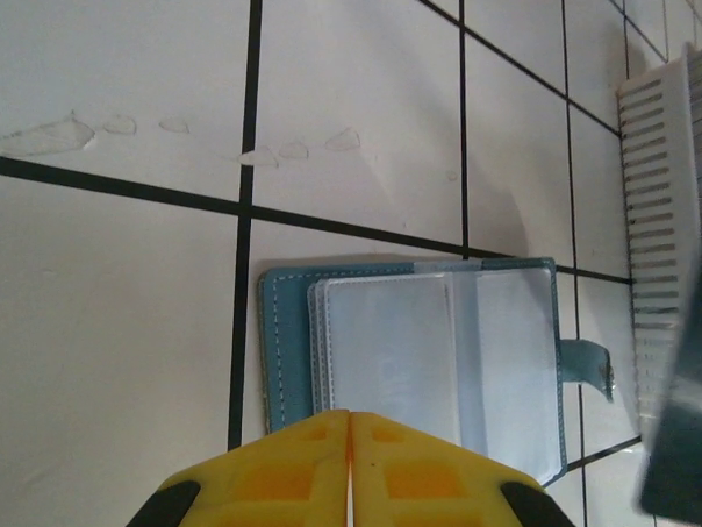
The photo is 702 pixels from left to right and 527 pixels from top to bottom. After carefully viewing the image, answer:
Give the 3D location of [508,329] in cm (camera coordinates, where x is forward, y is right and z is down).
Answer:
(18.9, 6.4, 2.7)

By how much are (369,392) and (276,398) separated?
0.029 meters

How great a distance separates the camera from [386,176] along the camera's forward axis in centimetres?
16.3

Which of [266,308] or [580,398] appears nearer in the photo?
[266,308]

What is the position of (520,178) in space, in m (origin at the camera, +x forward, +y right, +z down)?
(0.222, 0.081, -0.041)

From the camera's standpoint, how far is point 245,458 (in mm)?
70

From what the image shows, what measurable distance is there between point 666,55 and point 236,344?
1.518 feet

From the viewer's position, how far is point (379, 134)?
0.162 metres

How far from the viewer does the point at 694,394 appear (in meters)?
0.122

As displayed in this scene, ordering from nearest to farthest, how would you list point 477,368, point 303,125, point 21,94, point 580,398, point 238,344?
point 21,94
point 238,344
point 303,125
point 477,368
point 580,398

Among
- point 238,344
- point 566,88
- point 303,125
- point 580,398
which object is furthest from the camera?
point 566,88

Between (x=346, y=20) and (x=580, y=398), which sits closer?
(x=346, y=20)

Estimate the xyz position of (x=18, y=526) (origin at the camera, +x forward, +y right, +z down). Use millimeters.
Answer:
(87, -65, 51)

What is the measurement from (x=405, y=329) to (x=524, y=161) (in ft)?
0.414

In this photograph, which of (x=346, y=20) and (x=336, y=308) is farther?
(x=346, y=20)

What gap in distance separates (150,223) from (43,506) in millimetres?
63

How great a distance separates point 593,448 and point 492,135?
0.176m

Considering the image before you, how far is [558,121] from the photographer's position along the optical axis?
0.255 metres

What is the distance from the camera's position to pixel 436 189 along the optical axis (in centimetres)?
18.0

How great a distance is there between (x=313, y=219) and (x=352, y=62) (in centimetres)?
5.9

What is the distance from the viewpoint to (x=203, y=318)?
11.5 centimetres

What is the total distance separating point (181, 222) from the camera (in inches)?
4.48

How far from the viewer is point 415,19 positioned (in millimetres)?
181
